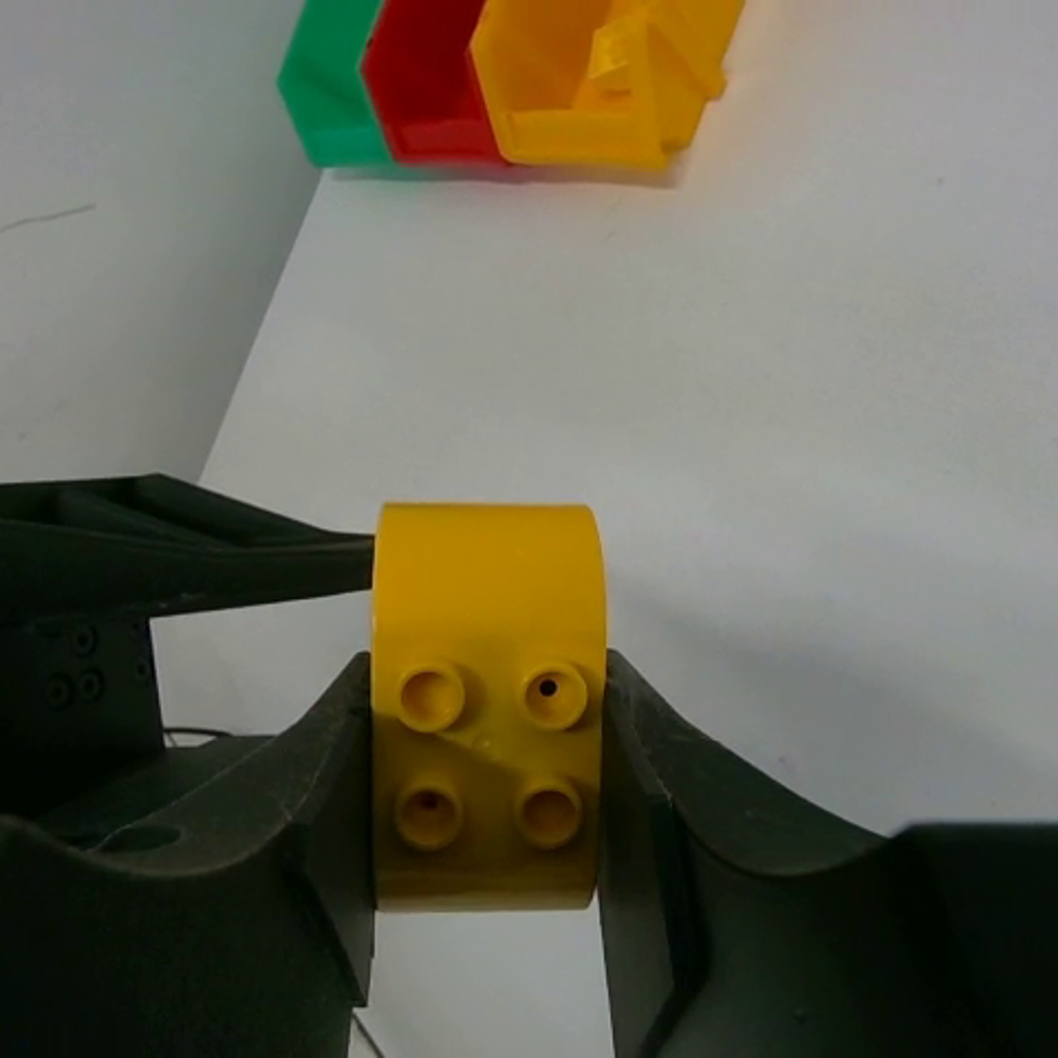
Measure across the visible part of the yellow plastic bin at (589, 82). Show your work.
Real size ≈ 13.3 cm
Edges: (481, 83), (724, 83)
Size in pixels = 724 − 481 = 243 px
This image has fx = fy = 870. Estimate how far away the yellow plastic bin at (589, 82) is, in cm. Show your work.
Distance from the camera = focal length × real size / size in pixels = 870 × 13.3 / 243 = 47.6 cm
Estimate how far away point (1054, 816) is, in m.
0.287
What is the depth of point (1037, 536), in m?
0.309
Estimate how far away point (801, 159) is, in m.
0.412
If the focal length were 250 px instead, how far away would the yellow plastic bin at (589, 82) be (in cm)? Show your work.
Distance from the camera = focal length × real size / size in pixels = 250 × 13.3 / 243 = 13.7 cm
